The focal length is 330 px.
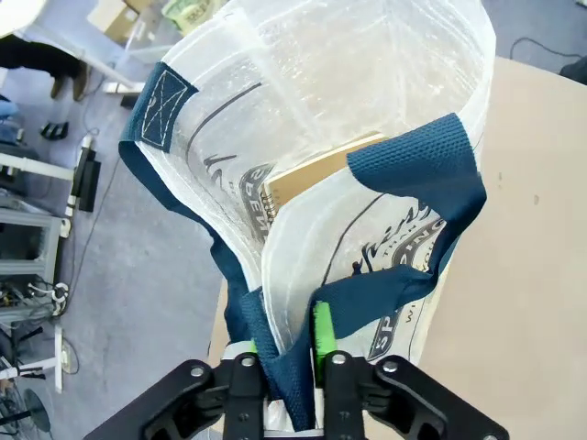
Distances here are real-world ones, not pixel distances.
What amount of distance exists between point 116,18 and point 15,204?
1229mm

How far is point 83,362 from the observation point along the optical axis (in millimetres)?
1588

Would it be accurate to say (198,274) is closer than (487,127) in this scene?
No

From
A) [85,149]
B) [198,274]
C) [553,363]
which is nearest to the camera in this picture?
[553,363]

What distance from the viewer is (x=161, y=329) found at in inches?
56.27

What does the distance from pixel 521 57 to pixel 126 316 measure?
2.24 m

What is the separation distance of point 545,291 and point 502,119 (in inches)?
8.55

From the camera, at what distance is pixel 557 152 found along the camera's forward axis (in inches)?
12.56

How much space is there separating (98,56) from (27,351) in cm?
215.6

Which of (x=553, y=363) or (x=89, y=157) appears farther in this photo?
(x=89, y=157)

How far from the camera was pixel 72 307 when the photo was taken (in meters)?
1.61

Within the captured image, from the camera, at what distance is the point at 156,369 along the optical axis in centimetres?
142.9

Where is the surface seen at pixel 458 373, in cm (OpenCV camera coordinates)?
(19.8, 17.8, 33.6)

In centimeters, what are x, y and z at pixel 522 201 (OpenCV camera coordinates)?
(27.4, -2.8, 33.0)

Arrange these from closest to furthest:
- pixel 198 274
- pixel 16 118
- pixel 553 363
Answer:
1. pixel 553 363
2. pixel 198 274
3. pixel 16 118

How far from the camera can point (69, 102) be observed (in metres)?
1.74

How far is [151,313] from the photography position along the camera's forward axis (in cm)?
144.8

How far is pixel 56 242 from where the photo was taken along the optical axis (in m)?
1.63

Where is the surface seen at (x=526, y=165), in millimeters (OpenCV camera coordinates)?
(285, -72, 331)

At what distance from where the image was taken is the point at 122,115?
158.7cm

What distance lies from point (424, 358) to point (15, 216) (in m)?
1.91

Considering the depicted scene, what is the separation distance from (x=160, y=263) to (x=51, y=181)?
110.7cm

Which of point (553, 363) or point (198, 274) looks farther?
point (198, 274)
